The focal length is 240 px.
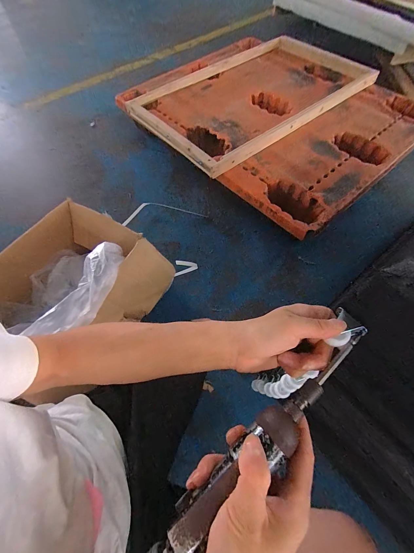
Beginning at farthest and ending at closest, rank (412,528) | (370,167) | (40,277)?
(370,167) > (40,277) > (412,528)

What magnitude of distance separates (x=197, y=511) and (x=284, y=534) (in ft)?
0.216

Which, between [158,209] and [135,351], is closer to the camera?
[135,351]

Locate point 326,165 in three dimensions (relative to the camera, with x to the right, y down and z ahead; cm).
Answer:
(44.4, -41.5, 88.9)

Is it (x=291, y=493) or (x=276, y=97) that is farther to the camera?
(x=276, y=97)

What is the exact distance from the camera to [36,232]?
2.315ft

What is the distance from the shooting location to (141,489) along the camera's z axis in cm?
38.2

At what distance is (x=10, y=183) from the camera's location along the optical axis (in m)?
1.286

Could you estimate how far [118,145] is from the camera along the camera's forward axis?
128.6cm

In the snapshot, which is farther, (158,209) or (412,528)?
(158,209)

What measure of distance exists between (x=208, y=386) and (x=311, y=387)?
507 mm

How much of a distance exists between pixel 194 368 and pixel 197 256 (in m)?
0.668

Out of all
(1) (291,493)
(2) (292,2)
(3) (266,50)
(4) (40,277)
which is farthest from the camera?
(2) (292,2)

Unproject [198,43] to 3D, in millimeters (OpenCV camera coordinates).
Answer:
(-64, -1774, 1817)

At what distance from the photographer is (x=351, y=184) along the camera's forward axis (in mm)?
832

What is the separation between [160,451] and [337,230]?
80.7 cm

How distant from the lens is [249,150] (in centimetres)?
91.8

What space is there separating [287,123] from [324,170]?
0.836 feet

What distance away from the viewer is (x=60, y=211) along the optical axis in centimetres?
71.5

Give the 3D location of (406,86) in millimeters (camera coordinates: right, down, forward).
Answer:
(1229, -1170, 1469)

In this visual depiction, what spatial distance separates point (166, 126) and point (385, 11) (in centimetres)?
178.3

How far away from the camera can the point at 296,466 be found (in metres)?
0.209

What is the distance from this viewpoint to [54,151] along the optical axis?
1251 millimetres
